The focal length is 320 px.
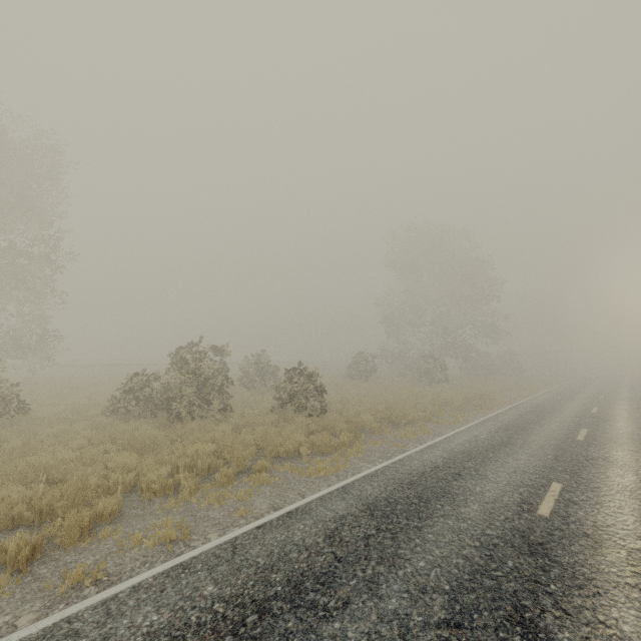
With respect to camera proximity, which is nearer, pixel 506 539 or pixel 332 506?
pixel 506 539

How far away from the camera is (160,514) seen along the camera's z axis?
613 cm

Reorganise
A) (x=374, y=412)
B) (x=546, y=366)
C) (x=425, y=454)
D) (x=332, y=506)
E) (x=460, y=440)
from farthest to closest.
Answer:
1. (x=546, y=366)
2. (x=374, y=412)
3. (x=460, y=440)
4. (x=425, y=454)
5. (x=332, y=506)

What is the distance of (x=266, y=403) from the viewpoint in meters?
15.7

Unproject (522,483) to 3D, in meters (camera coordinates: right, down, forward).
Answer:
(4.59, 3.70, 7.29)

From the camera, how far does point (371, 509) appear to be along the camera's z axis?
19.8 ft

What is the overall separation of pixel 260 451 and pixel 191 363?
5.02 meters

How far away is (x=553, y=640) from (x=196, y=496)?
6.19 meters

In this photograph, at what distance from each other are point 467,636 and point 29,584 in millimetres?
5502

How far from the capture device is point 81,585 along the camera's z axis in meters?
4.28

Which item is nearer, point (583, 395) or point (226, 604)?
point (226, 604)

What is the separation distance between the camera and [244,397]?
18547 millimetres

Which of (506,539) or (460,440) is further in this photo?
(460,440)

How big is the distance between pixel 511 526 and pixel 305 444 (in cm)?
588

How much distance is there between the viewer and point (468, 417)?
15.9m

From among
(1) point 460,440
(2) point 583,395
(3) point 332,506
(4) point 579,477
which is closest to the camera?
(3) point 332,506

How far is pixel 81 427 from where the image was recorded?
11883 mm

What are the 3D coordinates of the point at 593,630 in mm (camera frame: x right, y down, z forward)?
(2934, 3332, 3445)

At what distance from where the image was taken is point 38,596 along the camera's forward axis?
4.08 meters

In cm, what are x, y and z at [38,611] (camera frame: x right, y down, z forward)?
(-337, 348, 384)

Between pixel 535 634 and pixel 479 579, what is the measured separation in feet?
2.70

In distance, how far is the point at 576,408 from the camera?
1766cm
